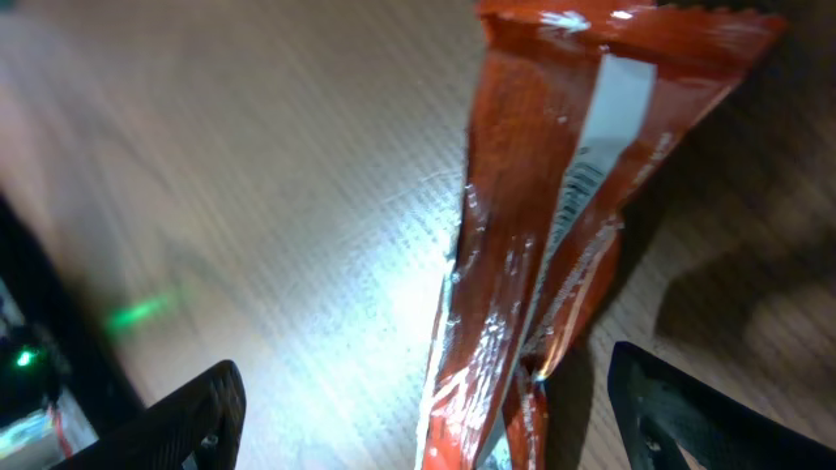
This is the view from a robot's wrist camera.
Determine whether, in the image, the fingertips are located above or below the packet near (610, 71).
In the image, the fingertips are below the packet near (610, 71).
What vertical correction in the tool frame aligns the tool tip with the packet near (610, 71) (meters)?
Go 0.066 m up.
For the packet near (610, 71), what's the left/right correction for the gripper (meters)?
Maybe 0.035 m to the right.
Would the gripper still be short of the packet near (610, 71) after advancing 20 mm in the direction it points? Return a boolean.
False
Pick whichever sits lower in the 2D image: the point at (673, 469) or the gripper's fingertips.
In the 2D image, the point at (673, 469) appears lower than the gripper's fingertips.
